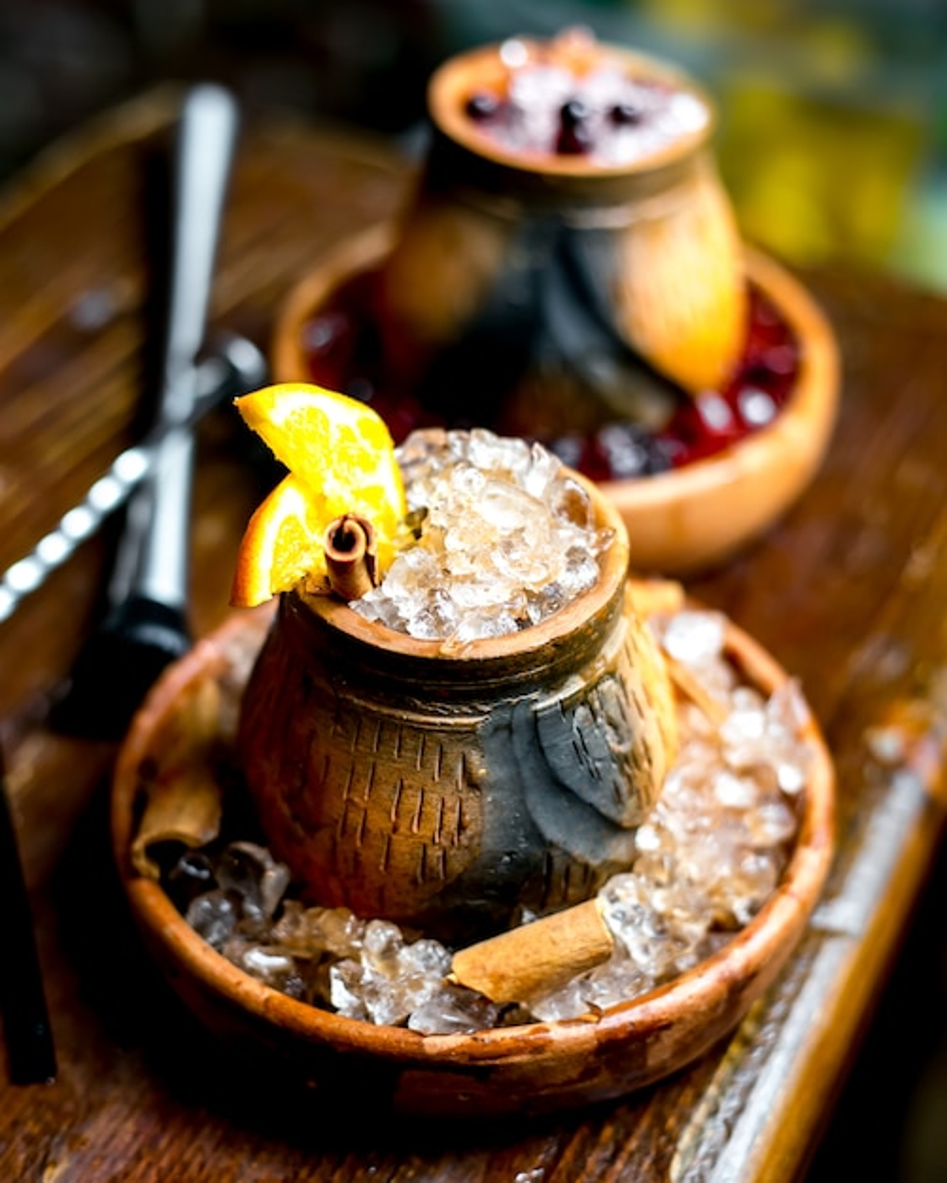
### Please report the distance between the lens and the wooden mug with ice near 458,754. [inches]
19.5

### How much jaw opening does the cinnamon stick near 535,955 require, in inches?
0.6

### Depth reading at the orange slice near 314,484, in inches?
19.3

